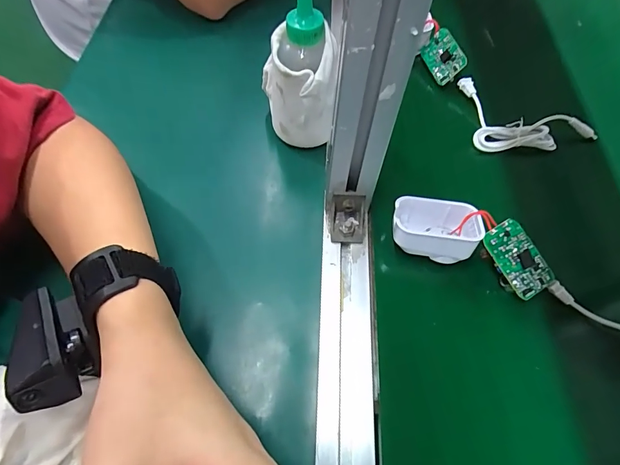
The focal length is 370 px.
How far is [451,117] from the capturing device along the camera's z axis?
1.480 feet

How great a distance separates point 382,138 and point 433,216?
106mm

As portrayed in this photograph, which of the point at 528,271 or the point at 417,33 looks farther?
the point at 528,271

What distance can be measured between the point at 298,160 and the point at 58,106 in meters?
0.20

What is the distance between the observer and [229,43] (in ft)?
1.62

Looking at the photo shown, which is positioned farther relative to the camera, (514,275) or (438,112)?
(438,112)

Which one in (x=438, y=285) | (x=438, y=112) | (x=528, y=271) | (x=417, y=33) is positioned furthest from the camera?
(x=438, y=112)

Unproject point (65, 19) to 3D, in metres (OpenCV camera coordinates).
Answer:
(-0.396, -0.345, 0.606)

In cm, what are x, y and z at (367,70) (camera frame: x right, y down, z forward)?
(3.3, -9.4, 21.6)

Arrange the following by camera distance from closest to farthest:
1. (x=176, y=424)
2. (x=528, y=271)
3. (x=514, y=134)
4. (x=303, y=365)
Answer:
(x=176, y=424), (x=303, y=365), (x=528, y=271), (x=514, y=134)

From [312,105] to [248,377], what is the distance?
231 millimetres

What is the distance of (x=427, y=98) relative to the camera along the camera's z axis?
0.47 m

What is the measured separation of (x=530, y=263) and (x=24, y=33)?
0.87 meters

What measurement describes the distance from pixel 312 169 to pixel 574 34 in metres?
0.45

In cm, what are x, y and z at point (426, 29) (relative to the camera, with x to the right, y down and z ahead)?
(13.9, -24.1, 44.5)

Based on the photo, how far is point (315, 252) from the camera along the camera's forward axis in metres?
0.32

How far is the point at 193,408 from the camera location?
0.16 metres

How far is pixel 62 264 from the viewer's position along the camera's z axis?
0.27m

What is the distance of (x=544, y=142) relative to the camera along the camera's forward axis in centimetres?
39.0

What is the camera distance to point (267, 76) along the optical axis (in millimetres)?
358

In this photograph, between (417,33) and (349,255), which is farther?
(349,255)

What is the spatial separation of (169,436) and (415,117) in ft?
1.48

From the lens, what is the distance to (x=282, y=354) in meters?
0.28
